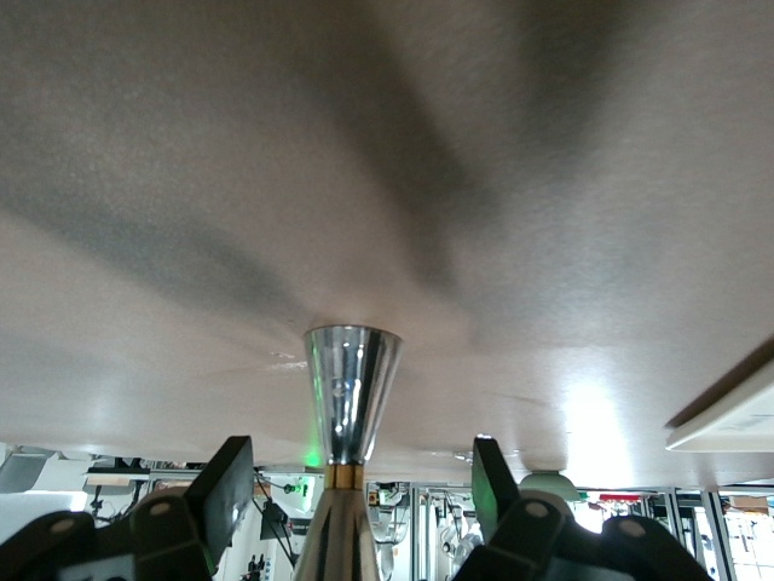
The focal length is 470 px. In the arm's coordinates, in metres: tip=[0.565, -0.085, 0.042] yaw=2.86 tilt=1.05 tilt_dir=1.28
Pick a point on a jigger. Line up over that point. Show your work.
Jigger: at (353, 360)
Spot straight below the gripper: (363, 426)
Error right in the picture ≈ -0.004 m
Error up in the picture ≈ 0.008 m
Picture right, in the arm's axes = (cos(yaw), sin(yaw)) = (cos(2.86), sin(2.86)) = (-0.961, 0.278)
Picture up, in the arm's axes = (-sin(yaw), cos(yaw)) = (-0.278, -0.961)
Move = error right · picture right + error up · picture up = -0.004 · (-0.961, 0.278) + 0.008 · (-0.278, -0.961) = (0.002, -0.009) m
Target = tip + move = (0.565, -0.085) + (0.002, -0.009) = (0.567, -0.094) m
Length of the move = √(0.002² + (-0.009)²) = 0.009 m
Lined up already (within 0.02 m)? 0.009 < 0.02, so yes
